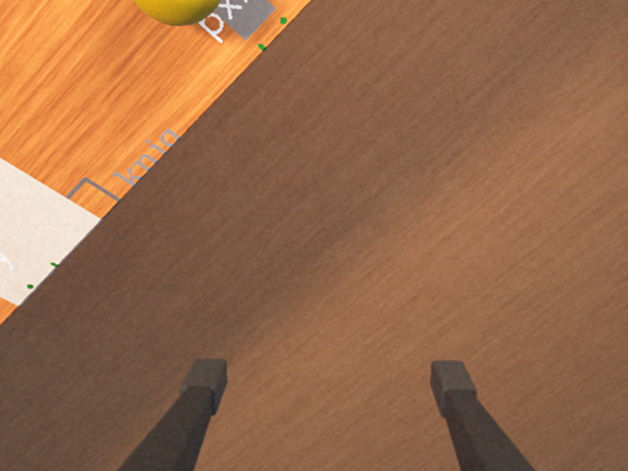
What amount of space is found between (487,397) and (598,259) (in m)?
0.532

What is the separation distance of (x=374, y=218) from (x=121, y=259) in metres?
0.546

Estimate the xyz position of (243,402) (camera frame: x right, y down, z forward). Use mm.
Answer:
(-184, 438, 1686)

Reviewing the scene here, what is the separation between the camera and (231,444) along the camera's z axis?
1776mm

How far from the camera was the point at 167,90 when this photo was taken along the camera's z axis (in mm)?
429

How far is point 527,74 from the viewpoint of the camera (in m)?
1.269

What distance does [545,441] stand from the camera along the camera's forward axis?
205.2 centimetres

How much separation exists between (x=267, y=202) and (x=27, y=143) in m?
0.911

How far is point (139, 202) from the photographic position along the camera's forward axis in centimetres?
128.9

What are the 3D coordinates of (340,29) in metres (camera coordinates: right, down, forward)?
(0.049, -0.371, 1.153)

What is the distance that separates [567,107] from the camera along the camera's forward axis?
1329 mm

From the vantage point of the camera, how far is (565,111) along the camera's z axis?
1.335 m

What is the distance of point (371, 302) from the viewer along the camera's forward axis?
1558mm

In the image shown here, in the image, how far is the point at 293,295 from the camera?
1.500 metres

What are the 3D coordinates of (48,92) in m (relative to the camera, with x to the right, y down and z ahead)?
(-0.169, -0.091, 0.417)
